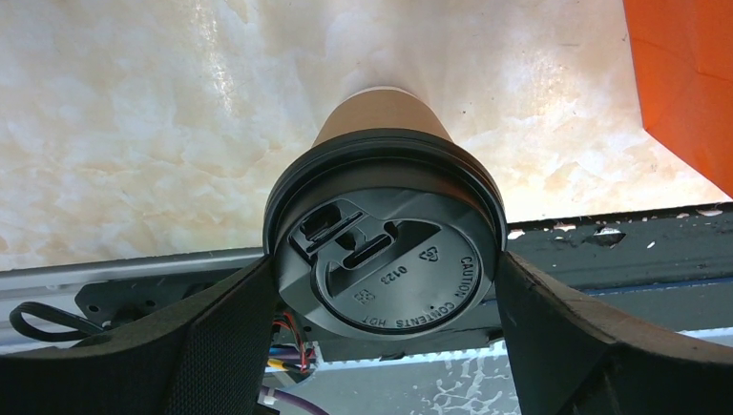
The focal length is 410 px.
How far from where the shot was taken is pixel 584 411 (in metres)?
0.079

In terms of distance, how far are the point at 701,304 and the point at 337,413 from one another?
31.2cm

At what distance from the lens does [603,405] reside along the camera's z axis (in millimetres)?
72

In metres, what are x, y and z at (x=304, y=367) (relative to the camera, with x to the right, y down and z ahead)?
(-0.048, 0.126, 0.326)

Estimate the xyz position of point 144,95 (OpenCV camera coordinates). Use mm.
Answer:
(-112, -57, 213)

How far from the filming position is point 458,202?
119 mm

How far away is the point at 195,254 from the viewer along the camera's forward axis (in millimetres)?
274

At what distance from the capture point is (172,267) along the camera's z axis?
0.911 feet

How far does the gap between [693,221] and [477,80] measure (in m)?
0.179

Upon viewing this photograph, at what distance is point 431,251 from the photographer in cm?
12.8

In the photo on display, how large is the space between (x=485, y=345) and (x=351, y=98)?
225 millimetres

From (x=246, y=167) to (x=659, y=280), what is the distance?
293 mm

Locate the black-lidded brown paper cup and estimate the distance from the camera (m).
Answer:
(384, 133), 0.126 m

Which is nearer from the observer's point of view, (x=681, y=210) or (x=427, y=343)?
(x=681, y=210)

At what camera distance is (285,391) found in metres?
0.356

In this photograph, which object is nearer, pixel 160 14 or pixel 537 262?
pixel 160 14

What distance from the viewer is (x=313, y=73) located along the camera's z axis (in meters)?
0.206
